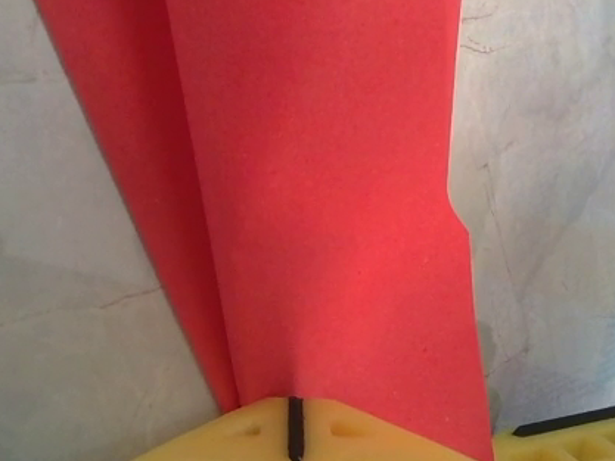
what depth is the point at x=460, y=118 at
Reply in plain English.
=> 115 mm.
Assess if the point at x=562, y=136 is at a larger distance from the camera than the point at x=453, y=327. Yes or no?
=> Yes.
Find the distance between the point at x=460, y=118 and the point at x=453, y=327. Reply in plain English.
=> 44 mm or so.
